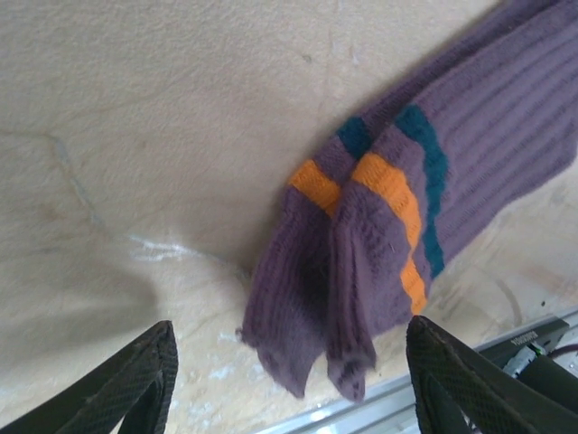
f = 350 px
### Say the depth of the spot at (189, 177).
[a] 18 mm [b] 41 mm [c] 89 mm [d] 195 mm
[c] 89 mm

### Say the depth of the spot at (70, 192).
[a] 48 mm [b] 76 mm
[b] 76 mm

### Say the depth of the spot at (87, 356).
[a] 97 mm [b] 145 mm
[a] 97 mm

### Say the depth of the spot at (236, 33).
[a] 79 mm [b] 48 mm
[a] 79 mm

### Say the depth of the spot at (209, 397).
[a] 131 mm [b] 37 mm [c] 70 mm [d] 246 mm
[a] 131 mm

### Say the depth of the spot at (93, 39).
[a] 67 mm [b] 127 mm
[a] 67 mm

